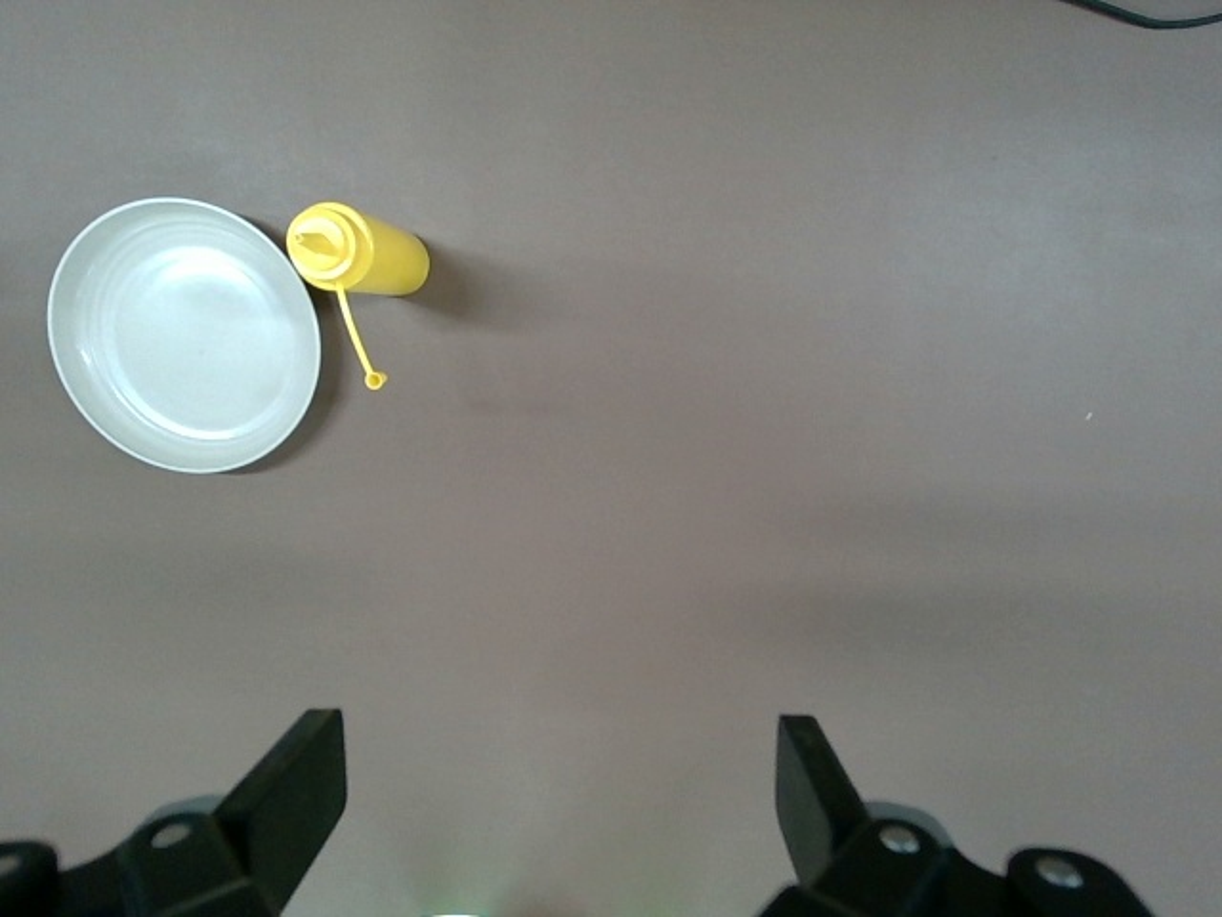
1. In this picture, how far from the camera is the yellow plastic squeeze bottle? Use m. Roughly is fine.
0.40
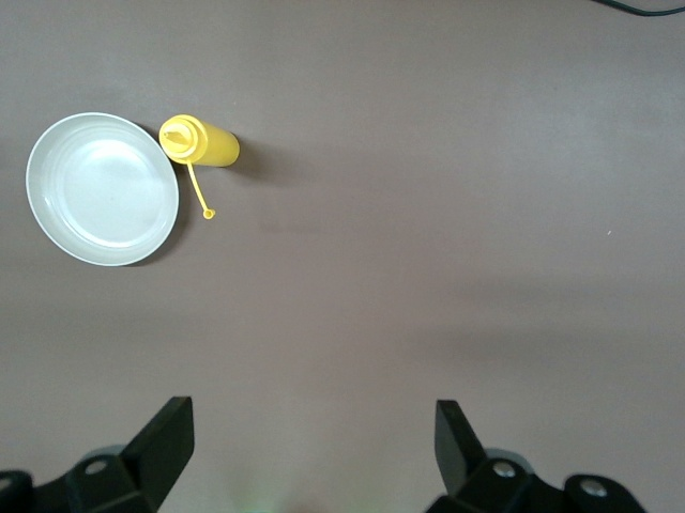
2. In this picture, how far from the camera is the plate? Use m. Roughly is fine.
0.55
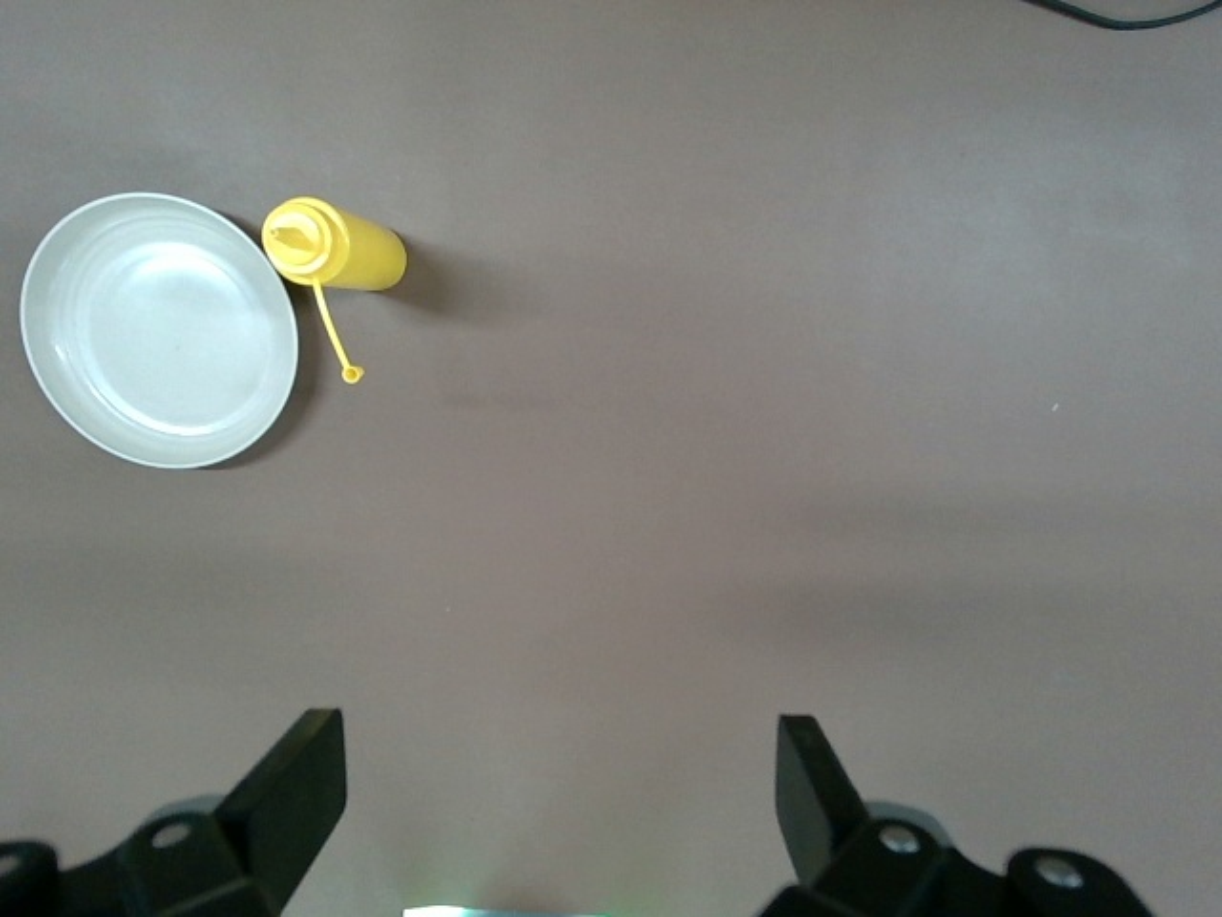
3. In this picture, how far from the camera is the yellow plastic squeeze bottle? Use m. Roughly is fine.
0.41
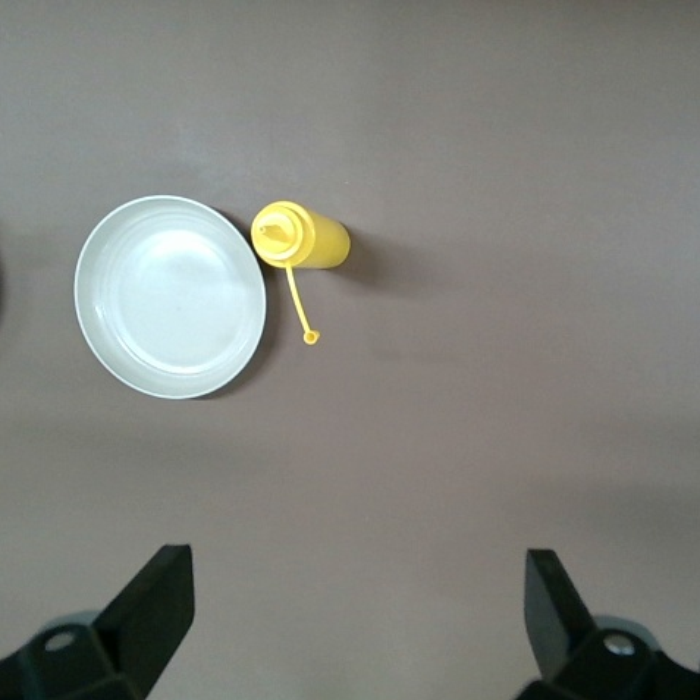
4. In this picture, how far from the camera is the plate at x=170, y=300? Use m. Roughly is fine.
0.57
